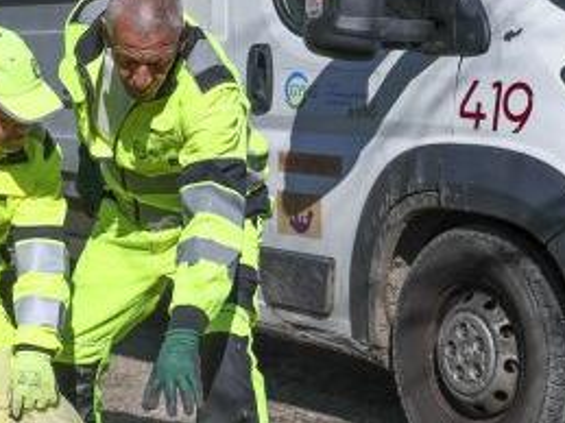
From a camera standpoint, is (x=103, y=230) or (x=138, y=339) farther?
(x=138, y=339)

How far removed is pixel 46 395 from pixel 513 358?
1798 mm

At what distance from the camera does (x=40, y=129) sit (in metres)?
4.43

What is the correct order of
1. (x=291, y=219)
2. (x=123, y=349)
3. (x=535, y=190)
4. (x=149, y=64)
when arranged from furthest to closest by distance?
(x=123, y=349) → (x=291, y=219) → (x=535, y=190) → (x=149, y=64)

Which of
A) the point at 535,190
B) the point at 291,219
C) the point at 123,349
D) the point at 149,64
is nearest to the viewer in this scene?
the point at 149,64

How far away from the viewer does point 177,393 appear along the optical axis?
3.83 meters

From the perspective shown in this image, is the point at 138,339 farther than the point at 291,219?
Yes

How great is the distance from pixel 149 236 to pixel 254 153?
1.25 feet

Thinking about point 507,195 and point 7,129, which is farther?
point 507,195

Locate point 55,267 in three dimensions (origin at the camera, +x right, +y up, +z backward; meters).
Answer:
(-0.59, -0.14, -4.33)

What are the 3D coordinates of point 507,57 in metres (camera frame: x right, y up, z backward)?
(0.71, 0.49, -5.12)

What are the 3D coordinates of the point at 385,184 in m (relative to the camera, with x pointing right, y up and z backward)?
(0.35, 0.09, -5.56)

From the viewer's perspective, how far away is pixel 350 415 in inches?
253

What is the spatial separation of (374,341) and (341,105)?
84cm

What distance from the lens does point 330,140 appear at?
19.1 feet

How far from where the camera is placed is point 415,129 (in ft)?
17.9

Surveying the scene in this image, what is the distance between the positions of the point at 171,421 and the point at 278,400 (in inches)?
22.8

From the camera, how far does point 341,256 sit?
5.80m

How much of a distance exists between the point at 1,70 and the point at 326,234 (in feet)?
6.87

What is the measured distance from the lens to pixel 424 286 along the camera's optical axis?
543 cm

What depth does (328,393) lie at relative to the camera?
685 centimetres

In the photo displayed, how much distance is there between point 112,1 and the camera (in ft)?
13.7

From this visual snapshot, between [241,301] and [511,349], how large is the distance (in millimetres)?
1115
